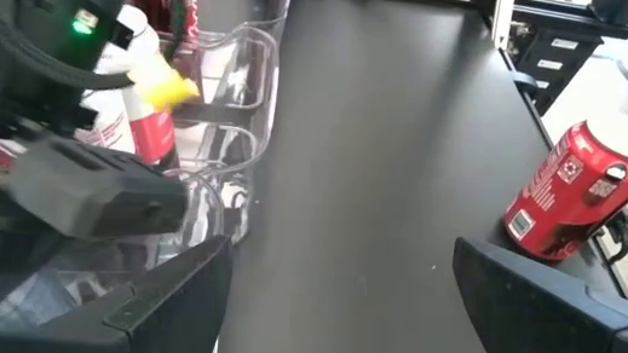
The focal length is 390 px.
1. Camera-to-pixel (107,236) range?
A: 13.3 centimetres B: 23.5 centimetres
A
2. How far is pixel (424,201) located from pixel (523,329)?
A: 30.9 centimetres B: 15.0 centimetres C: 3.5 centimetres D: 7.3 centimetres
A
3. I need to know which is nearer the camera, pixel (424,201) or pixel (140,302).
A: pixel (140,302) B: pixel (424,201)
A
4. how far pixel (107,236) from pixel (426,336)
A: 15.7 centimetres B: 24.2 centimetres
B
5. Work out how far pixel (523,329) is from the camera's viewpoint.
A: 5.0 centimetres B: 2.1 centimetres C: 7.7 centimetres D: 3.2 centimetres
C
6. Estimate the extra distance from the camera to pixel (266,177) compared with pixel (426,336).
A: 8.2 centimetres B: 14.5 centimetres C: 4.6 centimetres D: 2.6 centimetres
A
7. Please tell me the depth of pixel (351,202) as seen from the camera.
A: 20.8 centimetres B: 36.6 centimetres
B
